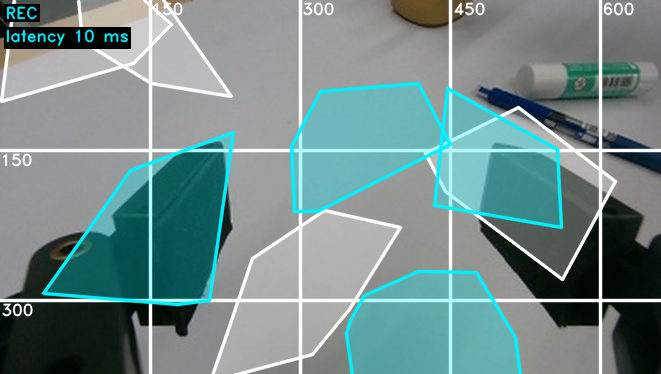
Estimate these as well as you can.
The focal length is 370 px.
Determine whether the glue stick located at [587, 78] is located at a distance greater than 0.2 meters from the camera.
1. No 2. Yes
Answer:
2.
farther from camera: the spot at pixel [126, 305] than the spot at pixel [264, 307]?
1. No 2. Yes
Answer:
1.
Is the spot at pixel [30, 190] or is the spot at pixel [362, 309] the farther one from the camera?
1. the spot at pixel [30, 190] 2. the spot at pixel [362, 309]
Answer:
1.
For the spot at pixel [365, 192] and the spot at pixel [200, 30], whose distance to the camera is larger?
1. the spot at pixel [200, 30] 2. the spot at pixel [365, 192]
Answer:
1.
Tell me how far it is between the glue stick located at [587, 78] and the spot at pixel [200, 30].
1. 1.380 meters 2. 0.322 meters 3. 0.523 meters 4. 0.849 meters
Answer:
2.
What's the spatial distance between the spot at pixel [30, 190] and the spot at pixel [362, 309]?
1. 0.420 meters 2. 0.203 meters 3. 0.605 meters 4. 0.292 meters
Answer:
2.
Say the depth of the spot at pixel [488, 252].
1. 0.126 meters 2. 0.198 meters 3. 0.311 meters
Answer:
2.
